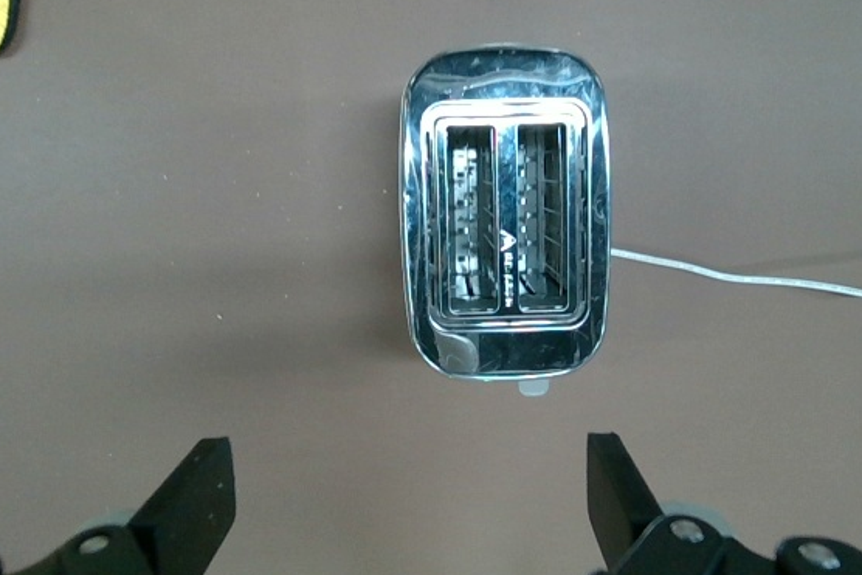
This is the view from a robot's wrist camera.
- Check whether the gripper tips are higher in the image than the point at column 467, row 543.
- yes
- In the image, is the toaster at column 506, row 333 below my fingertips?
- no
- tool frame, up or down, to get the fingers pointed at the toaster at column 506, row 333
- down
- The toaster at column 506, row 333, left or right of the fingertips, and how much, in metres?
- 0.06 m to the right
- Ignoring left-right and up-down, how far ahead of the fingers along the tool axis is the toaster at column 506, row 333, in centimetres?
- around 28 cm
